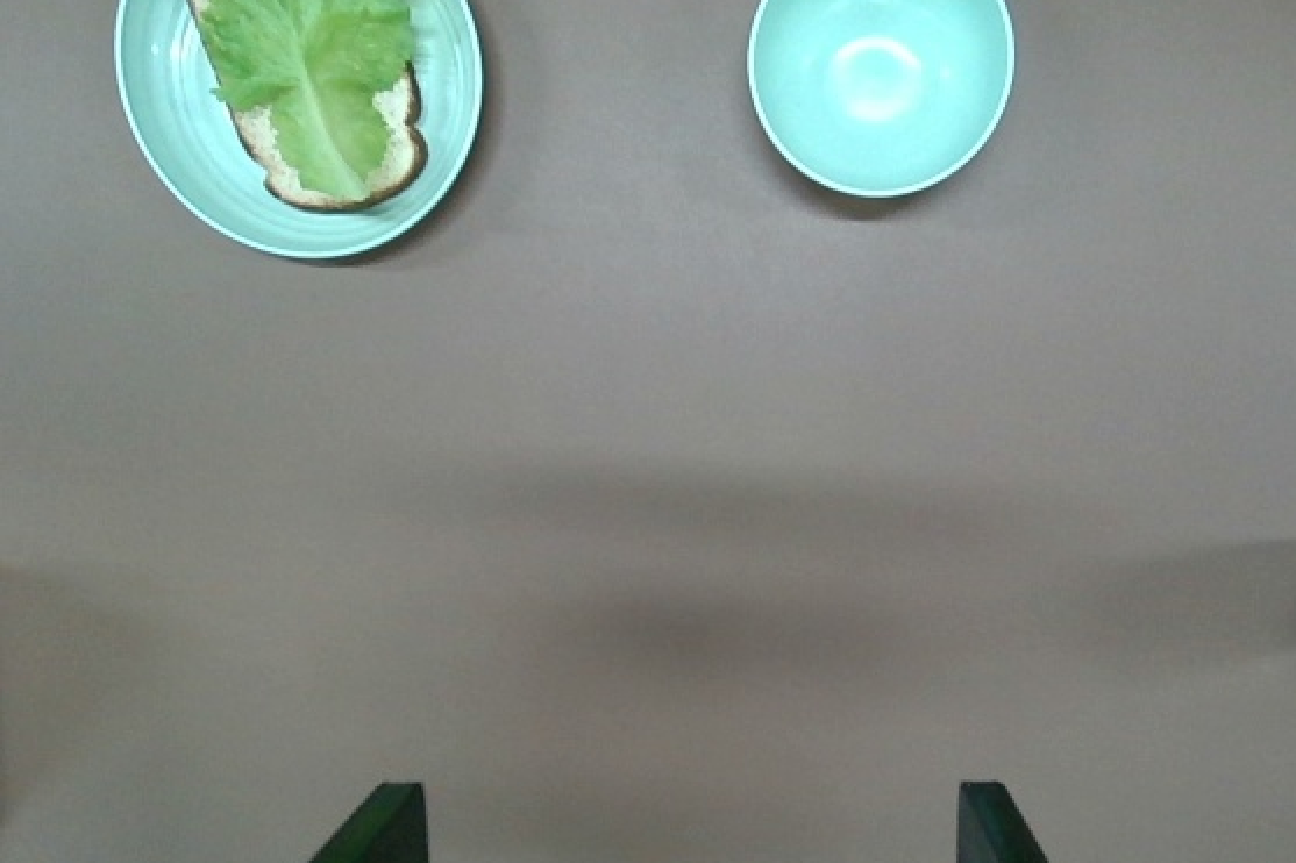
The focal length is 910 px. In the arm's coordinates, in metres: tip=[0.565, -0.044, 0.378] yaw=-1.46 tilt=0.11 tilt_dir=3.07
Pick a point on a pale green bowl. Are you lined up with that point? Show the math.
Pale green bowl: pixel (880, 33)
Spot straight below the gripper: (747, 440)
Error right in the image: about 0.078 m
Error up in the image: about 0.226 m
Image right, in the arm's axes = (cos(yaw), sin(yaw)) = (cos(-1.46), sin(-1.46)) = (0.111, -0.994)
Image up, in the arm's axes = (-sin(yaw), cos(yaw)) = (0.994, 0.111)
Move = error right * image right + error up * image up = 0.078 * (0.111, -0.994) + 0.226 * (0.994, 0.111) = (0.233, -0.052) m
New position = tip + move = (0.565, -0.044) + (0.233, -0.052) = (0.798, -0.096) m
Length of the move = sqrt(0.233^2 + (-0.052)^2) = 0.239 m
Lined up (within 0.02 m)? 0.239 >= 0.02, so no
